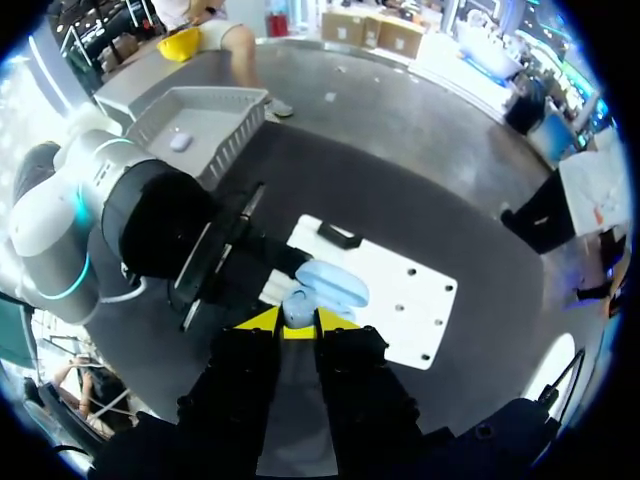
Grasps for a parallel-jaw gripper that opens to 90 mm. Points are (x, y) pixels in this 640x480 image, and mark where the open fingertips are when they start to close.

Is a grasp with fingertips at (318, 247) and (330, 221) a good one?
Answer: Yes

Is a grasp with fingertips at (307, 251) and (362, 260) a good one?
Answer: No

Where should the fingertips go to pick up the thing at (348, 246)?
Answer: [[332, 252], [342, 229]]

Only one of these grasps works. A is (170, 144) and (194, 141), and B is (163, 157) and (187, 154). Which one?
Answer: A

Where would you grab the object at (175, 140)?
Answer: [[169, 153], [194, 133]]

